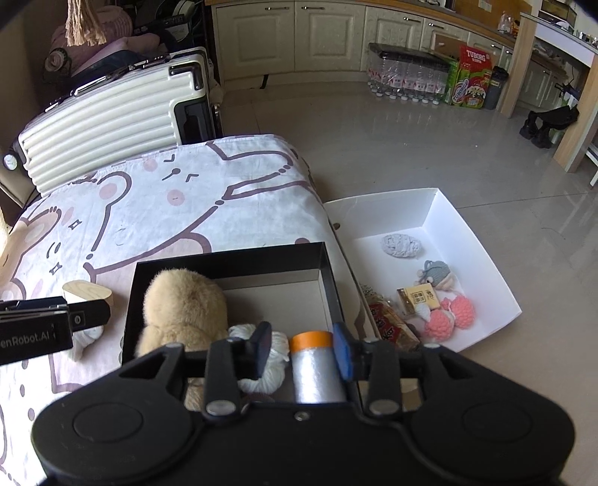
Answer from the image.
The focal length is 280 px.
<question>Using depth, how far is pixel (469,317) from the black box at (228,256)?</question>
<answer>~16.7 in</answer>
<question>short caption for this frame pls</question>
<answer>Gripper above a box of soft items on a bed</answer>
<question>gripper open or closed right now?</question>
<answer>The gripper is open, with a gap between its two fingers.</answer>
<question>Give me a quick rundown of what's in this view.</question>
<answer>A robot gripper is over a bed with a cartoon-print cover, where a black box holds a fluffy tan plush, some white yarn and a silver roll with an orange end. A white box beside the bed holds a few small items, including pink fuzzy ones. Behind are a white suitcase, pale cabinets, a pack of bottles and a tiled floor.</answer>
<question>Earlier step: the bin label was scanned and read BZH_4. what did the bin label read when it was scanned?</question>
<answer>The bin label read BZH_4.</answer>
